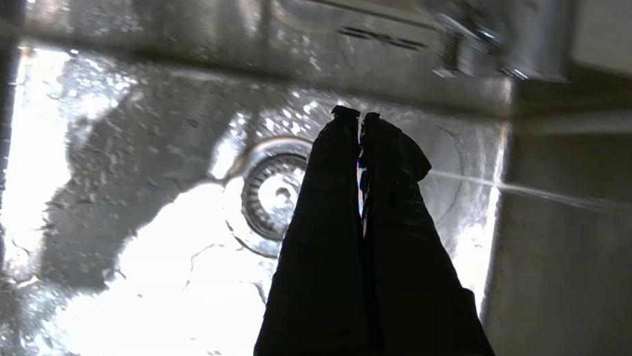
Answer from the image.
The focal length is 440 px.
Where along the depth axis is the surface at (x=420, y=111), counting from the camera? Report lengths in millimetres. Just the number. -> 440
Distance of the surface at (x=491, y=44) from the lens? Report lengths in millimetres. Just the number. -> 144
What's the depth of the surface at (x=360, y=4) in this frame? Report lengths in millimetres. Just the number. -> 206
